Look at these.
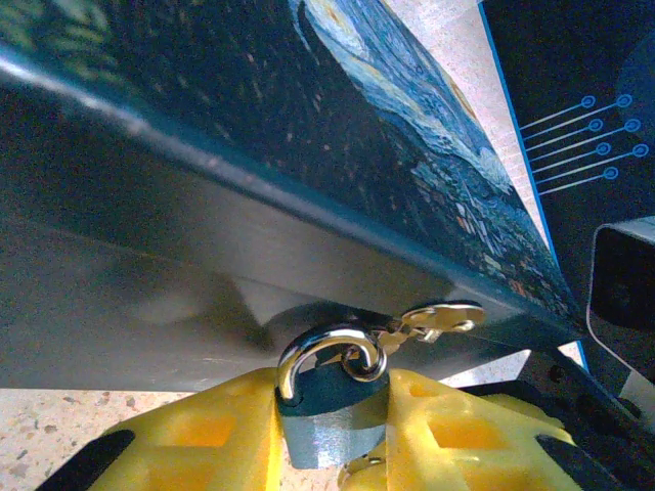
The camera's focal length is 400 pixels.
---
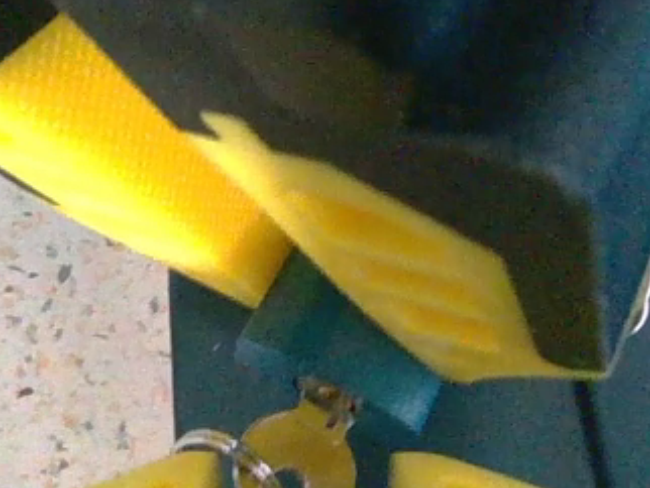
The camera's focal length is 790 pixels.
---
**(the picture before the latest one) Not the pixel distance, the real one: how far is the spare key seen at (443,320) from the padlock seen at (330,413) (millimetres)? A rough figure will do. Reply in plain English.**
Looks like 30 mm.

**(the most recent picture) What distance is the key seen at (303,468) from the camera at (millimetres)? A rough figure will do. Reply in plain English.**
Maybe 90 mm.

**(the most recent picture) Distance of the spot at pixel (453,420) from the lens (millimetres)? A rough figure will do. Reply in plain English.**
It's roughly 113 mm from the lens.

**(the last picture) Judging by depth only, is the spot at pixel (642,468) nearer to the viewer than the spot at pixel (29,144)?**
No.

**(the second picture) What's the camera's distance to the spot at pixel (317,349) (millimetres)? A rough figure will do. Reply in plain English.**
Roughly 92 mm.

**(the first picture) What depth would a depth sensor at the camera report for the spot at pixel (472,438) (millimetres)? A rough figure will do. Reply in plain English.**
Roughly 71 mm.

